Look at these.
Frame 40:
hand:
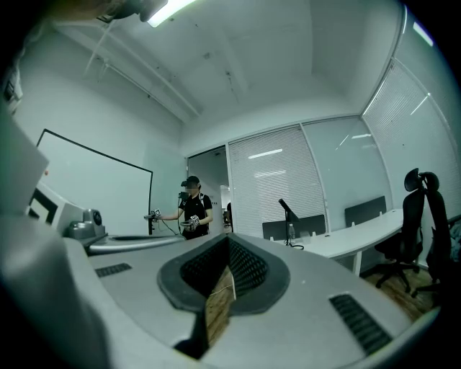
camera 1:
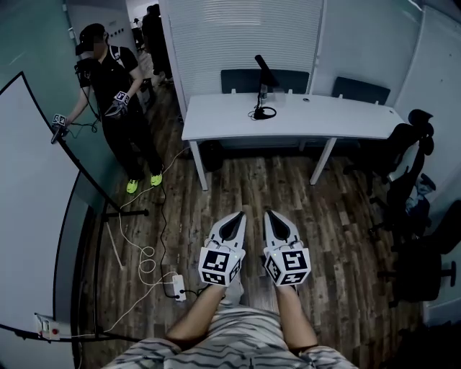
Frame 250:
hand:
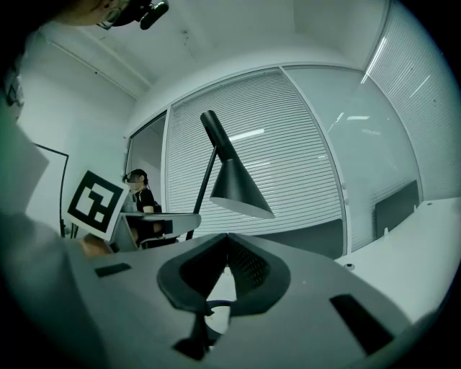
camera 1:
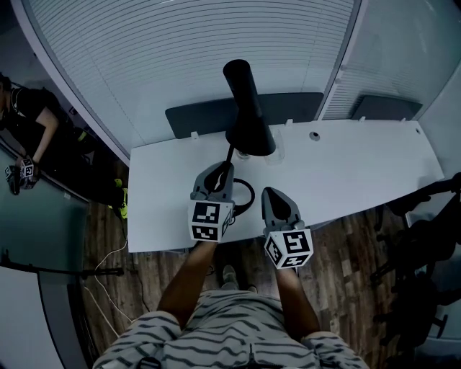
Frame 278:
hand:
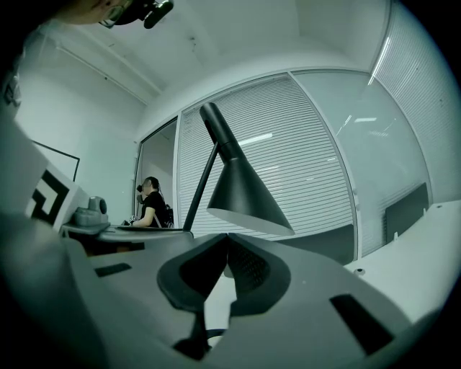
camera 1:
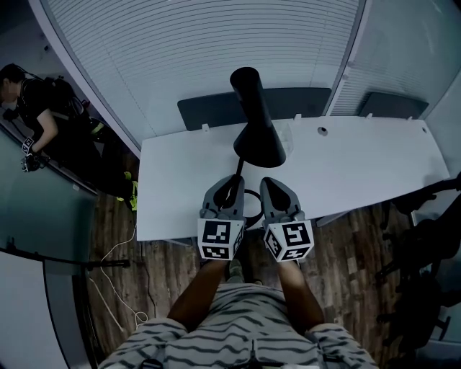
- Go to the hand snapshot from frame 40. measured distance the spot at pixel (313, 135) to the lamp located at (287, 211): 1.21 meters
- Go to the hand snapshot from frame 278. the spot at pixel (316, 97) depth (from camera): 0.57 meters
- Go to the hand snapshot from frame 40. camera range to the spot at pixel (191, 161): 2.26 meters
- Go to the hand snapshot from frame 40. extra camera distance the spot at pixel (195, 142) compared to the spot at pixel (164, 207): 0.54 meters
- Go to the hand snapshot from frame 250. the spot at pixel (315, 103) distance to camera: 0.55 meters
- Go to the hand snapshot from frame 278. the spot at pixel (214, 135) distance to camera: 0.20 meters
